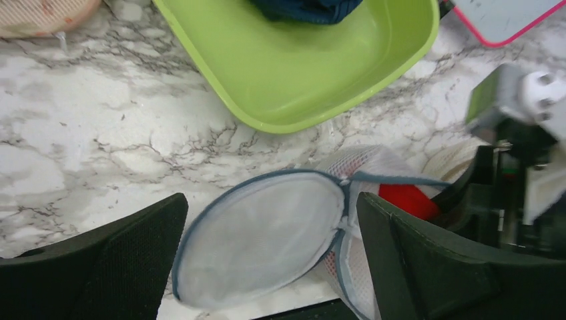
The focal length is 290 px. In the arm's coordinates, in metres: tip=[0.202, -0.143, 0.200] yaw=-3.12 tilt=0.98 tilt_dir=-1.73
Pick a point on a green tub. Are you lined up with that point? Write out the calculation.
Green tub: pixel (290, 71)
Spot straight below the gripper: (234, 193)
Offset right in the image ≈ 0.065 m
Offset up in the image ≈ 0.148 m
Image right, in the arm's axes = (cos(yaw), sin(yaw)) = (cos(-3.12), sin(-3.12)) = (-1.000, -0.022)
Image up, in the arm's axes = (-sin(yaw), cos(yaw)) = (0.022, -1.000)
Move = offset right · image right + offset up · image up = 0.065 · (-1.000, -0.022) + 0.148 · (0.022, -1.000) = (-0.062, -0.149) m
New position = tip + move = (0.202, -0.143) + (-0.062, -0.149) = (0.140, -0.292) m
Distance to move = √((-0.062)² + (-0.149)²) = 0.161 m
Lined up (within 0.02 m)? 0.161 ≥ 0.02, so no
